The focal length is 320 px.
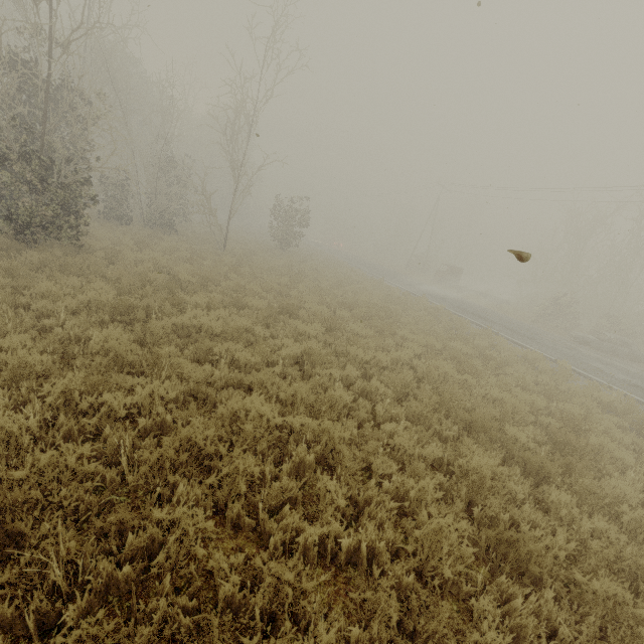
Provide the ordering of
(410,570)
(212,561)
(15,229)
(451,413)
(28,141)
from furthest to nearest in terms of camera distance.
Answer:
(28,141)
(15,229)
(451,413)
(410,570)
(212,561)

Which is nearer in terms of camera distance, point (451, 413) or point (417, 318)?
point (451, 413)

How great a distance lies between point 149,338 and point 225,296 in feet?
13.1

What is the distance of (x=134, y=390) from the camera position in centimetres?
474

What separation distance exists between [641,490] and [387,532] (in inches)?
223

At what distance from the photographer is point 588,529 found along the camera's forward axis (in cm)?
424

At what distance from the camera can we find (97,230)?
15273 millimetres

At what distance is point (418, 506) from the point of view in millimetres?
4258

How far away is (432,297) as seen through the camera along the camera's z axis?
76.9 ft

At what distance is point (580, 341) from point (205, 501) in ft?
80.9

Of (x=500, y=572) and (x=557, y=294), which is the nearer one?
(x=500, y=572)

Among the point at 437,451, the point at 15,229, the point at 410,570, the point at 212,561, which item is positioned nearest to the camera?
the point at 212,561

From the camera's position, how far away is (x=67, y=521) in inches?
116

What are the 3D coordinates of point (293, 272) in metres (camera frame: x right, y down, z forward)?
(-1.65, -2.87, 18.56)

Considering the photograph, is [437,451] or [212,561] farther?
[437,451]

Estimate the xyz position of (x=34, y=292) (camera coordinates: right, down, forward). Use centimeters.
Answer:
(-678, -70, 760)

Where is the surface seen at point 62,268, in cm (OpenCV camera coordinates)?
(-737, -153, 916)

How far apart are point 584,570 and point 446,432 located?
254 cm

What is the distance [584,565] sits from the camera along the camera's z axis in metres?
3.85

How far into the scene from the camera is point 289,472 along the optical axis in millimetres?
4289

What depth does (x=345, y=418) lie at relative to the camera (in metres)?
5.61

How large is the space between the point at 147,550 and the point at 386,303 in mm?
15324
